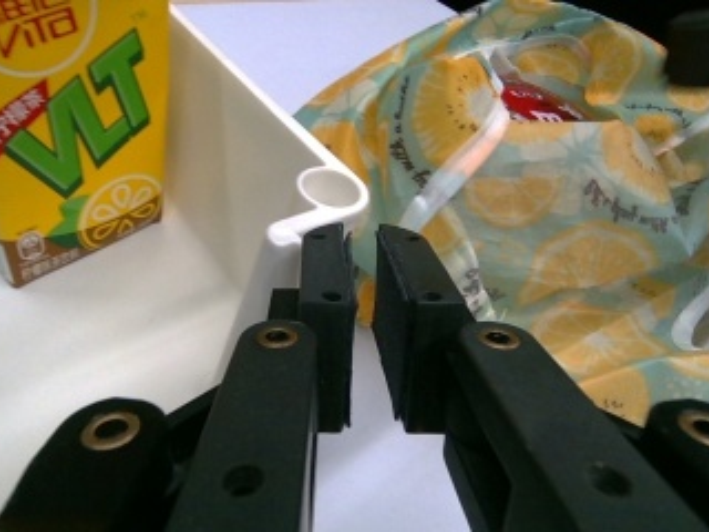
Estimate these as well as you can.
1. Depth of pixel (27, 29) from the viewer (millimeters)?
It's roughly 118 millimeters from the lens.
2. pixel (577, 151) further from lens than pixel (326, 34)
no
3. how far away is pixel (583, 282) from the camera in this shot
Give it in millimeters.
189 millimeters, roughly.
